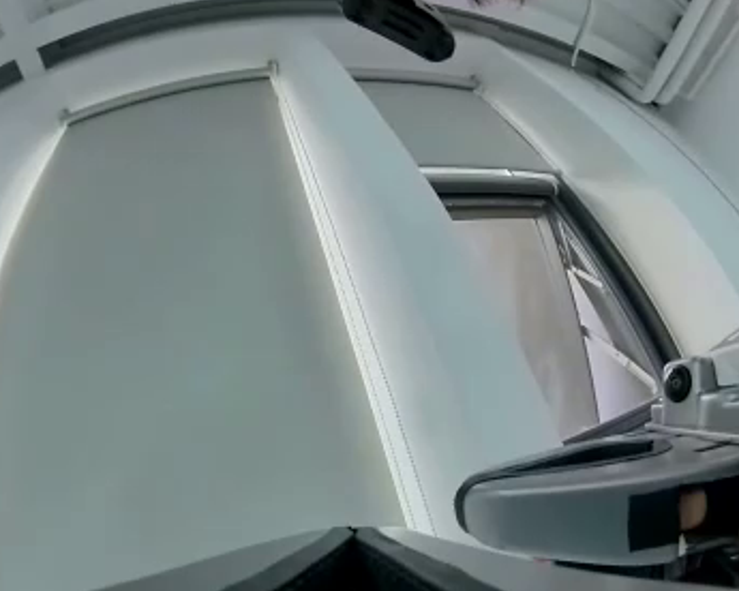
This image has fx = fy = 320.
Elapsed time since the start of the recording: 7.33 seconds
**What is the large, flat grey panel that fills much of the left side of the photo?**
It is a roller blind that has been lowered.

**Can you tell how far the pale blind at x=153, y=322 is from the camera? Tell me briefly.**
Close to 46.9 centimeters.

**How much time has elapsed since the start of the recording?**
The elapsed time since the start of the recording is 7.33 seconds.

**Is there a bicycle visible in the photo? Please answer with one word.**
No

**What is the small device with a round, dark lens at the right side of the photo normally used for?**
It is normally used for capturing images or video.

